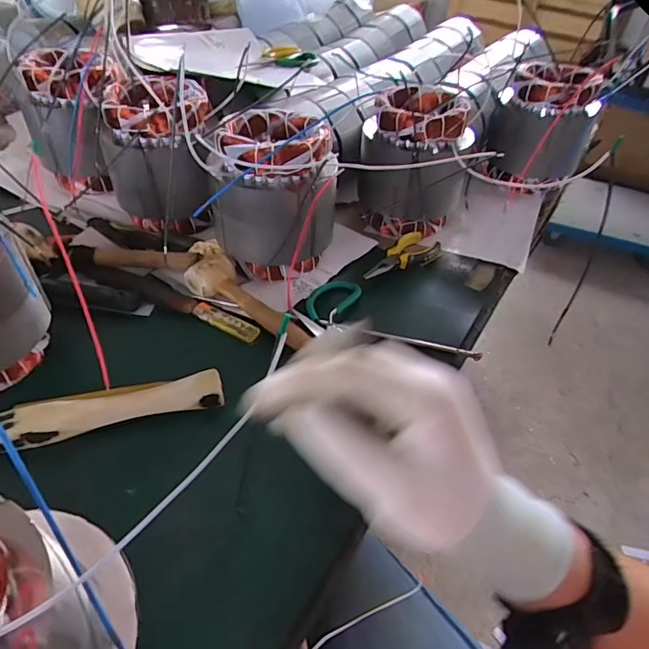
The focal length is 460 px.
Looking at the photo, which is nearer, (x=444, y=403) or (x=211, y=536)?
(x=444, y=403)

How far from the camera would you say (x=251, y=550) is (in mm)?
372

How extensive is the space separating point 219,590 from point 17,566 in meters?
0.167

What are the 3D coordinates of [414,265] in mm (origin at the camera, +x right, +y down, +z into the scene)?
(131, -86, 667)

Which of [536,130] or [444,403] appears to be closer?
[444,403]

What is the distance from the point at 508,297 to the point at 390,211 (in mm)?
1586

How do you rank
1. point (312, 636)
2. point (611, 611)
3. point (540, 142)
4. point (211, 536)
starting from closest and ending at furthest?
point (611, 611) < point (312, 636) < point (211, 536) < point (540, 142)

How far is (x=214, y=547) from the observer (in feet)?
1.224

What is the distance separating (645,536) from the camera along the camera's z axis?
122.8 cm

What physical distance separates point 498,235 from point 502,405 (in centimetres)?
98.5

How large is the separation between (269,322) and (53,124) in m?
0.458

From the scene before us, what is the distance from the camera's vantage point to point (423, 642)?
0.510 m

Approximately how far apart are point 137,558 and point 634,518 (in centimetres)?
137.8

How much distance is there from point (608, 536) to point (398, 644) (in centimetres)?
105.8

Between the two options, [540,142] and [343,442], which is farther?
[540,142]

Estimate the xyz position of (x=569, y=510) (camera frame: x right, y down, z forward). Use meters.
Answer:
(0.699, 0.529, 1.305)

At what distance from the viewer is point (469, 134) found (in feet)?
2.147

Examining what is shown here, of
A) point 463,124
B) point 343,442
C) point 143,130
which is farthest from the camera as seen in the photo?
point 463,124

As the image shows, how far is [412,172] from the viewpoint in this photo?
637mm

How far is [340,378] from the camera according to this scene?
20.3 centimetres

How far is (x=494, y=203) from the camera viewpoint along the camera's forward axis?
31.36 inches

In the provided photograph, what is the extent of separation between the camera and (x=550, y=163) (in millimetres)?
762

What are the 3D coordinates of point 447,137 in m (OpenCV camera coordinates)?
(0.170, -0.258, 0.634)
